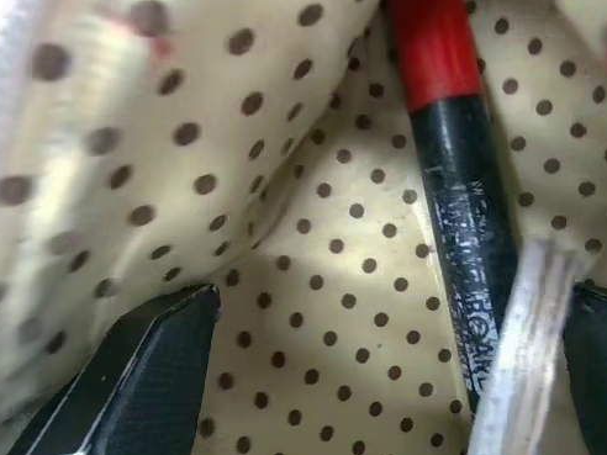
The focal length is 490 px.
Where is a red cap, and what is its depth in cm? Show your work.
Location: (437, 54)
Opposite edges: (396, 40), (468, 26)
Size in the image = √((468 - 396)² + (40 - 26)²) = 73 px
Physical size ≈ 1.6 cm
Distance from the camera = focal length · physical size / size in the image = 490 · 1.6 / 73 = 10.7 cm
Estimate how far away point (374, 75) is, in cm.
11.4
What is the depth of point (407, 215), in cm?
11.7
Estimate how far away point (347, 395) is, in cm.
11.1
